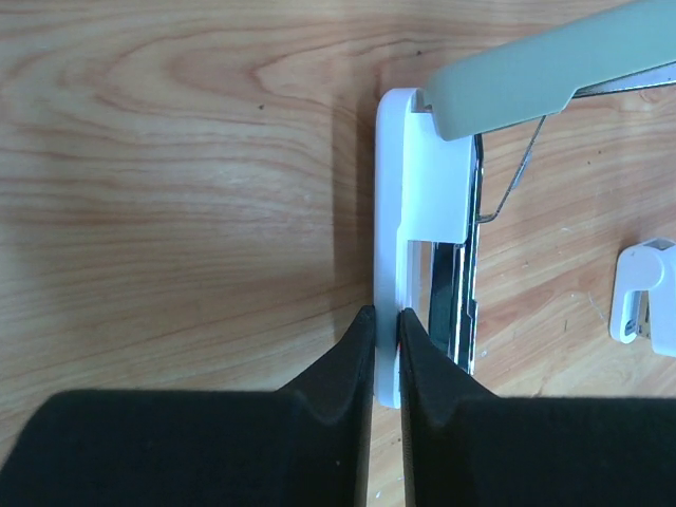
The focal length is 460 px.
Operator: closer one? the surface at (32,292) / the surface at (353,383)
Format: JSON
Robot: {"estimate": "surface at (353,383)"}
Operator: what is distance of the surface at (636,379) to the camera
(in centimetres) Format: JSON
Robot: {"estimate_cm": 29.9}
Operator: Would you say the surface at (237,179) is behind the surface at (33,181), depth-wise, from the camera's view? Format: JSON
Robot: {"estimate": true}
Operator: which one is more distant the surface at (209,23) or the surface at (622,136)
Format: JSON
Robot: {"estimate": "surface at (622,136)"}
